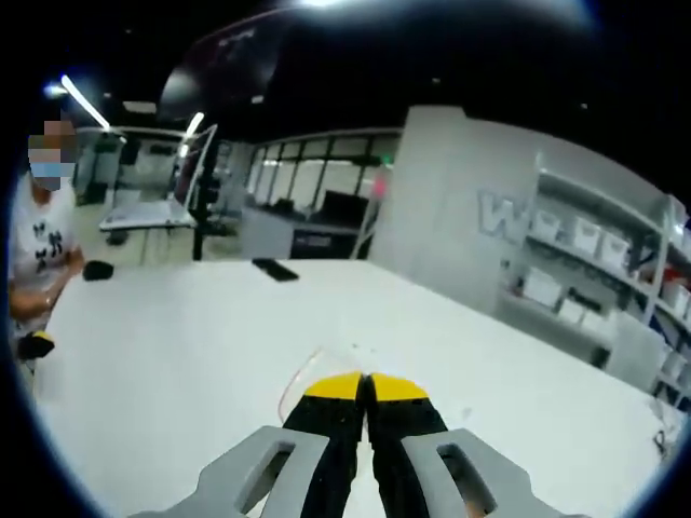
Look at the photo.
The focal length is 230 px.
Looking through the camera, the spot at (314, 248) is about 7.8 feet away.
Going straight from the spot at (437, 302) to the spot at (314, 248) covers 5.9 feet.
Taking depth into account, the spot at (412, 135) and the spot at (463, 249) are 5.2 feet apart.
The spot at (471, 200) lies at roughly 7.5 feet from the camera.
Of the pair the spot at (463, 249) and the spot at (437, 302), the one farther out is the spot at (463, 249).
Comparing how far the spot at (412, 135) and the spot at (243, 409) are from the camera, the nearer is the spot at (243, 409).
